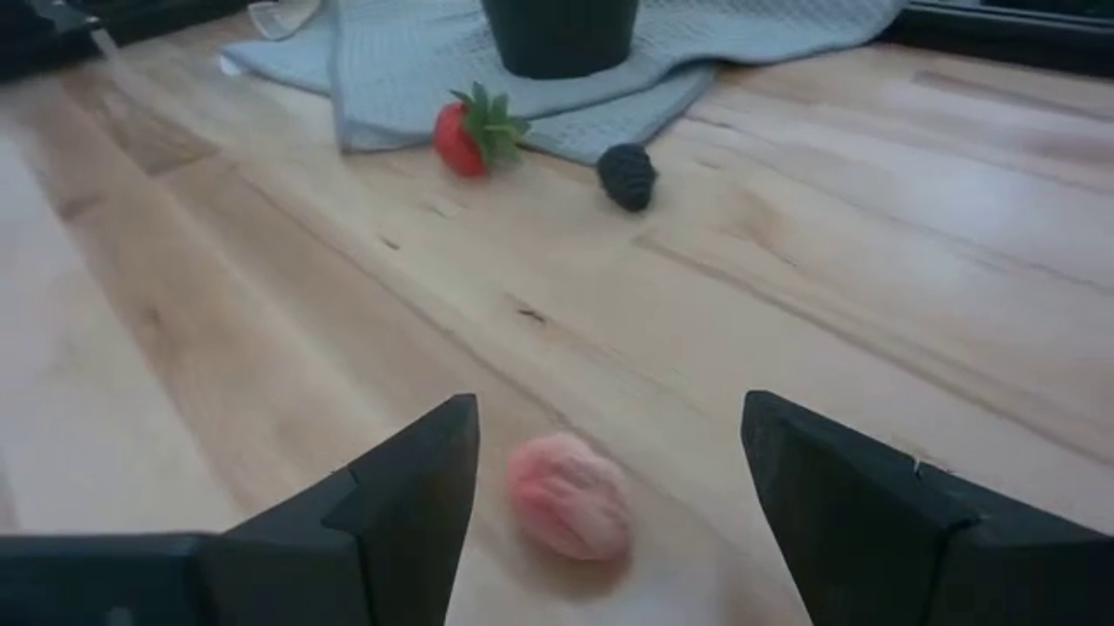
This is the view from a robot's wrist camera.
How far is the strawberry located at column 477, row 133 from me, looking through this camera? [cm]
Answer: 24.7 centimeters
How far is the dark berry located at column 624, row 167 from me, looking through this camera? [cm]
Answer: 22.1 centimeters
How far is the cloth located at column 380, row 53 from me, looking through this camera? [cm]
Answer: 38.5 centimeters
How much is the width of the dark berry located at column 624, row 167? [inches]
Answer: 0.8 inches
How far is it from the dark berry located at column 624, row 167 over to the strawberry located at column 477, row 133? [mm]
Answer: 70 millimeters
